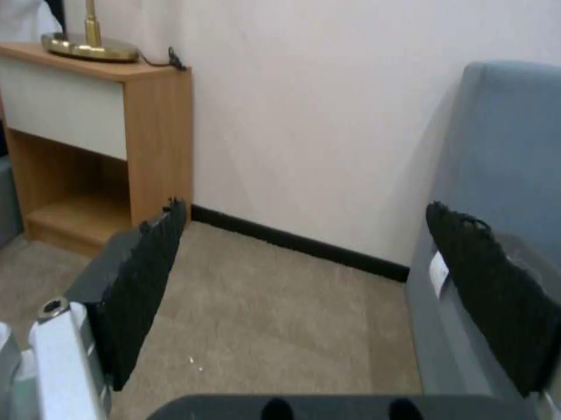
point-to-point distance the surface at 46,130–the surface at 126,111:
10.1in
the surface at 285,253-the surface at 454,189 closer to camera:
The surface at 454,189
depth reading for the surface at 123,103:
26.8in
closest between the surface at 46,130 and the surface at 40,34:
The surface at 46,130
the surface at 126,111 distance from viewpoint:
27.2in
